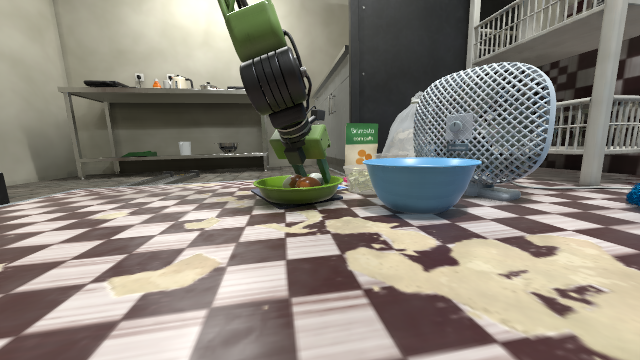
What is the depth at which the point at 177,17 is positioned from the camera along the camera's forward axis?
264.5 centimetres

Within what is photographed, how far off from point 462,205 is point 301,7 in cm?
331.9

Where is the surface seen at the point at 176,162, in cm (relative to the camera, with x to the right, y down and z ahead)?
(-178.8, -21.8, 286.0)

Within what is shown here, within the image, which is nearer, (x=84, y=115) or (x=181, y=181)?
(x=181, y=181)

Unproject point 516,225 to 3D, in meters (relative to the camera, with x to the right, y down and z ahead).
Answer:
(0.273, 0.063, 0.319)

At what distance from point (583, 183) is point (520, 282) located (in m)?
0.598

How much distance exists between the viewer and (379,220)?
356mm

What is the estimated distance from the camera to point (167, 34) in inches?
104.39

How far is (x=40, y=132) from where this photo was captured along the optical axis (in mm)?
2231

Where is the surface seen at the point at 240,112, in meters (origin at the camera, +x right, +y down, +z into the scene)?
(-1.008, -0.856, 2.909)

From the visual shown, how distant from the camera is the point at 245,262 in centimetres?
23.7

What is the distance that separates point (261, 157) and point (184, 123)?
997 millimetres

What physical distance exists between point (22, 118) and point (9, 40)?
0.668 meters

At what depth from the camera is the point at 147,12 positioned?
258.8 centimetres

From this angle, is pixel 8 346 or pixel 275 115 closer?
pixel 8 346

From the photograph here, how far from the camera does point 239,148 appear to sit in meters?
2.969

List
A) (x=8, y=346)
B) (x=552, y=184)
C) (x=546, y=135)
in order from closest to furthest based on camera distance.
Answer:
(x=8, y=346), (x=546, y=135), (x=552, y=184)

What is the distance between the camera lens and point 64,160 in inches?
97.04

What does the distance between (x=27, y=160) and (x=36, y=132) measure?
11.49 inches

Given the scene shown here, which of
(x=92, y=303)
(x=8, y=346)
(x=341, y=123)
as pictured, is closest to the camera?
(x=8, y=346)

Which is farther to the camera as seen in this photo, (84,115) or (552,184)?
(84,115)

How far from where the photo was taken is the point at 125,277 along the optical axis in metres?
0.215

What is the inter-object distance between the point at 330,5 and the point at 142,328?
3.618 meters
